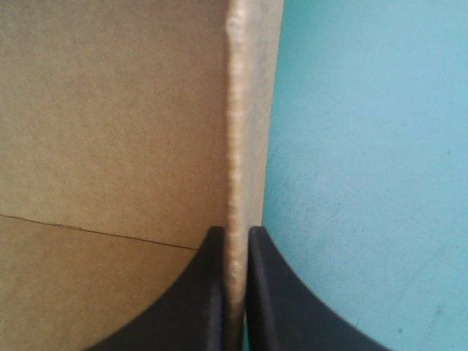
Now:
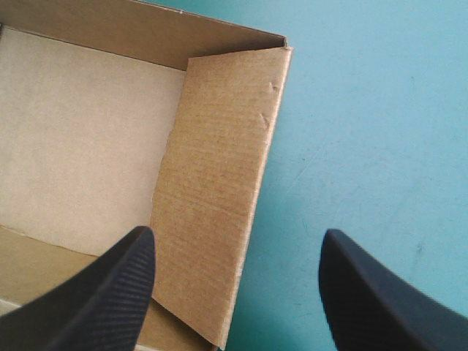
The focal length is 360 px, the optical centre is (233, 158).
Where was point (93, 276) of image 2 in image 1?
on the gripper
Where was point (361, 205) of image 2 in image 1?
[387, 256]
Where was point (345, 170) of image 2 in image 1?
[376, 221]
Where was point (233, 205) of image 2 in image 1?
moved
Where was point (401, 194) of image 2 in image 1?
[427, 254]
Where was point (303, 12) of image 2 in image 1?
[357, 81]
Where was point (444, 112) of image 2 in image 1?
out of view
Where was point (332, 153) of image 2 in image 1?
[366, 203]
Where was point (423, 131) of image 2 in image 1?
[453, 200]
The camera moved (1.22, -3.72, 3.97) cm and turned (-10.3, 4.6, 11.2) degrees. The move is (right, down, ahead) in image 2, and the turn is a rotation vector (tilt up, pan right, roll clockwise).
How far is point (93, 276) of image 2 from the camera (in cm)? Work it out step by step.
In image 1: it moves with the camera, so can't triangulate
Depth ≈ 8.6 cm
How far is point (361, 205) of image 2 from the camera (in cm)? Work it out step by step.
In image 1: (387, 256)
Lens distortion: small
With the camera's turn undone = (387, 256) rotated by (10.3, -4.6, -11.2) degrees = (360, 161)
Disparity in y = 161 - 205 = -44 px
Pixels from centre = 161 - 158 = 3 px
Depth = (focal length * move down - pixels from centre * move ahead) / disparity = (360 * (-3.72) - 3 * 3.97) / (-44) = (-1339.2 - 11.91) / (-44) = -1351.11 / (-44) = 30.7 cm
